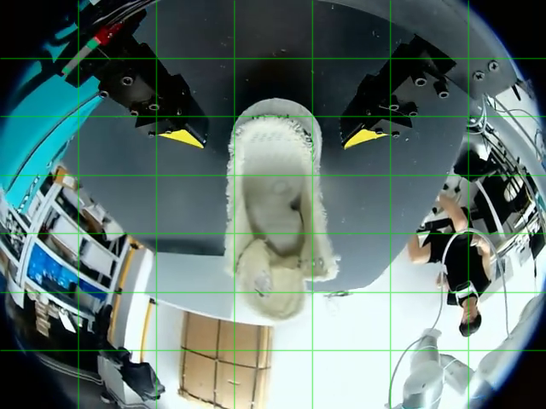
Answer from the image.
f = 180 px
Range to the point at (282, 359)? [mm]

1054

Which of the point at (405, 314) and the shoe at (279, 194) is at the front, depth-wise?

shoe at (279, 194)

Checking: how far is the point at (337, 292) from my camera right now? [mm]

1225

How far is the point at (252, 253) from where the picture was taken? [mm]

182

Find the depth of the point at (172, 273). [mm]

392

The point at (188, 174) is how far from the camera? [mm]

201

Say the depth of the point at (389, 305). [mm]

1120

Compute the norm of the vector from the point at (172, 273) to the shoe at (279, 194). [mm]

375

